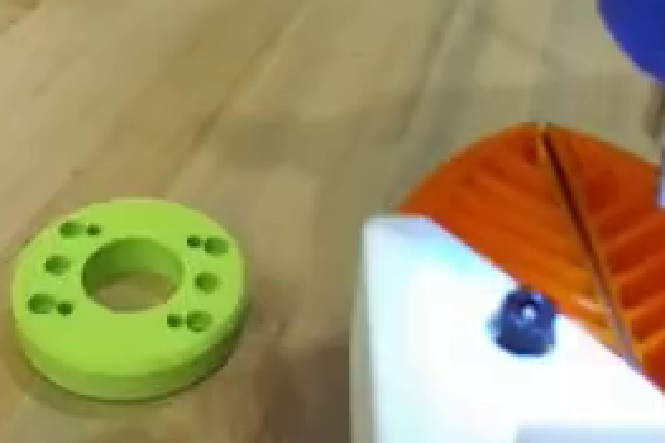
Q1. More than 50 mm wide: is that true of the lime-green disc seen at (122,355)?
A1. Yes.

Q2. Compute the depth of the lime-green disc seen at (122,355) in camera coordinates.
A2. Roughly 12.5 in.

